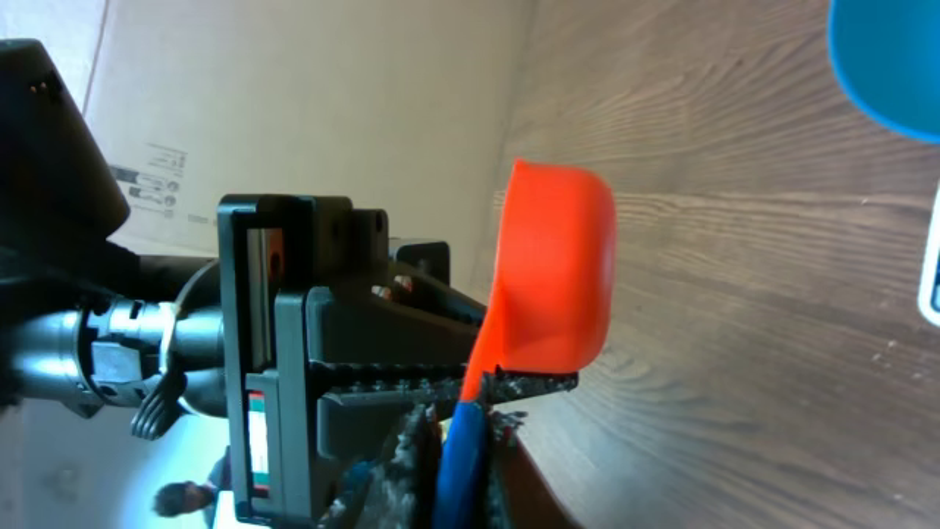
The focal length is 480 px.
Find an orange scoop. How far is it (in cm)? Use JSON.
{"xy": [544, 332], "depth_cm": 12.0}
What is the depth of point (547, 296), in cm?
11.7
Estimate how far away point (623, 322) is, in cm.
48.6
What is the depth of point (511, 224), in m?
0.12
